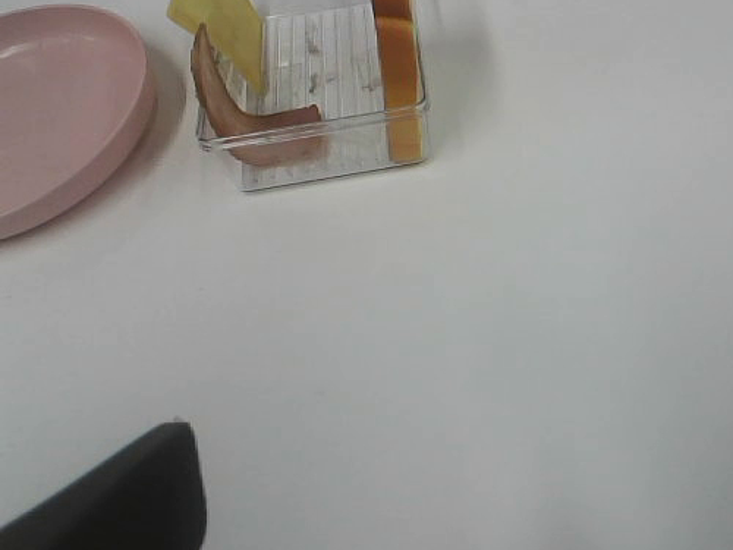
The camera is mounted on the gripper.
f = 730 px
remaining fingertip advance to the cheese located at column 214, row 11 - 40 centimetres.
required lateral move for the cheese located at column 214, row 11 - Left.
